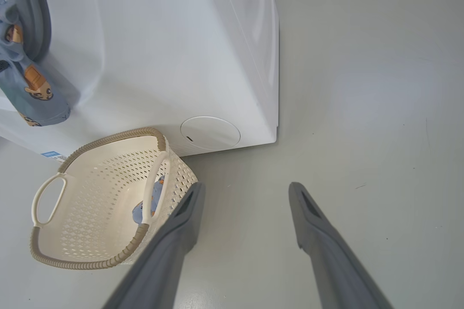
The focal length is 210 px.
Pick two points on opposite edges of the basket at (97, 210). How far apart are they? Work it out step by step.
Physical span: about 25.1 cm
Endpoints: (54, 266), (159, 131)
Apparent span = sqrt((159 - 54)^2 + (266 - 131)^2) = 171 px
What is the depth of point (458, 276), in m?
0.223
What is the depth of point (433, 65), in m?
0.349
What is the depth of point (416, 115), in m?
0.325
